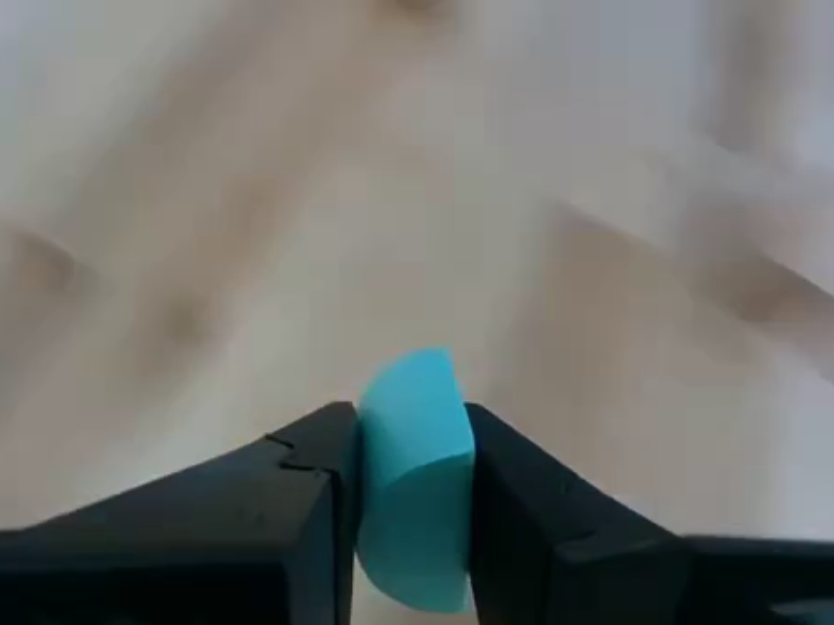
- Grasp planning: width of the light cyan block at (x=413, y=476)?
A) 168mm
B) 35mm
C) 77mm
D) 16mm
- D
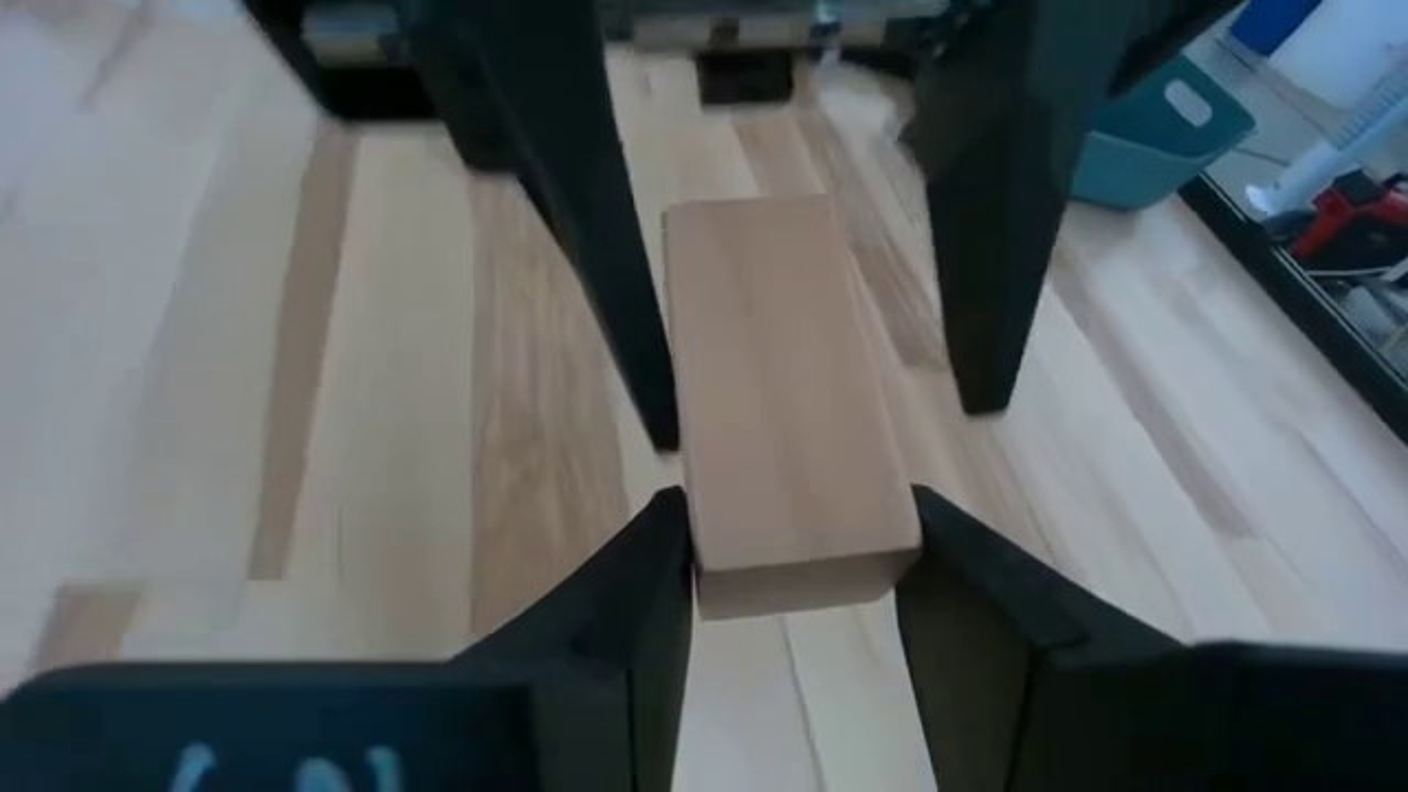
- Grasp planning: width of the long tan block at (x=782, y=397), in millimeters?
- 28mm
